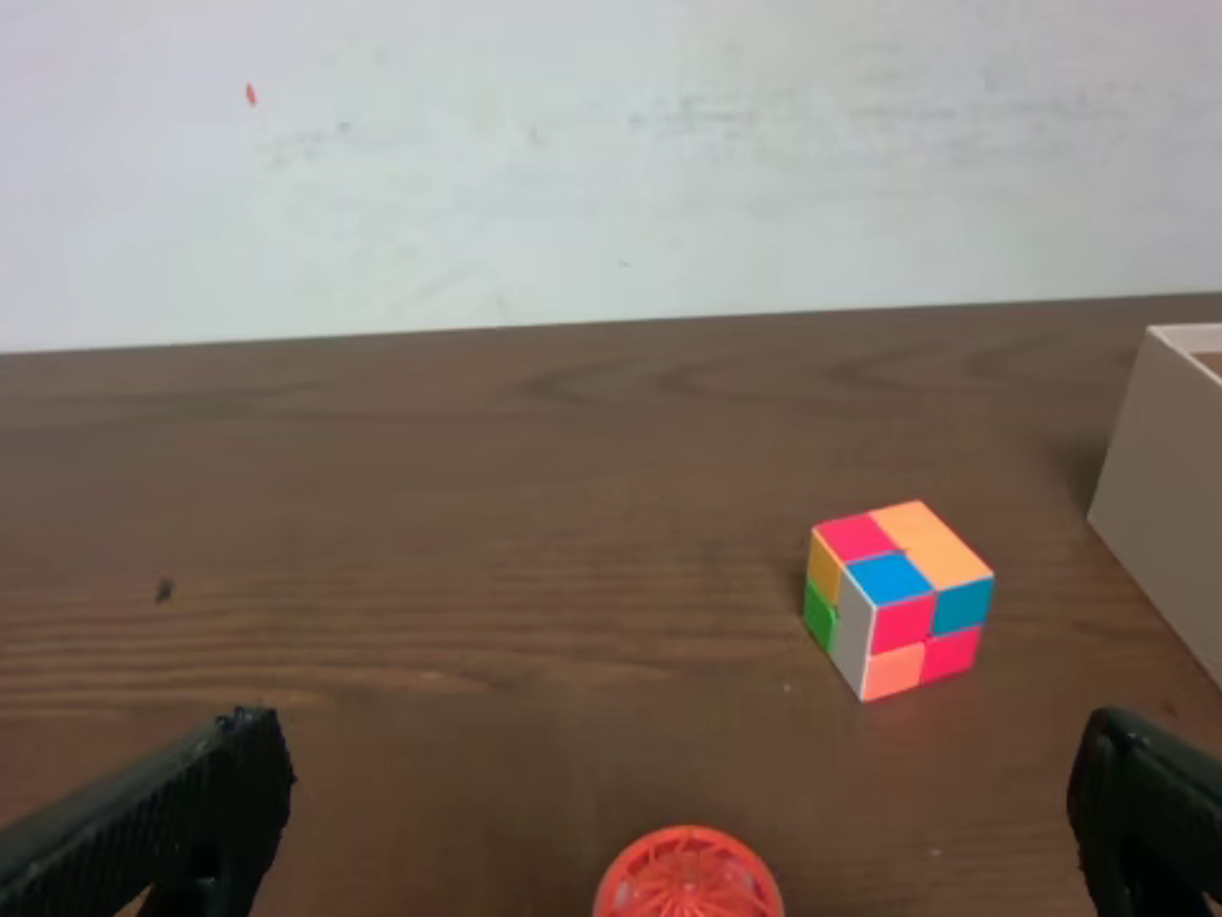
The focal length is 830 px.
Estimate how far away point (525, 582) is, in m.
0.373
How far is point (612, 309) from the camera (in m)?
0.608
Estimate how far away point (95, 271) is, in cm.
56.5
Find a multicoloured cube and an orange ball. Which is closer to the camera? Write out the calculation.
Multicoloured cube: at (897, 599), depth ≈ 28.6 cm
Orange ball: at (688, 874), depth ≈ 22.9 cm
Compare the depths: 22.9 < 28.6
Answer: orange ball
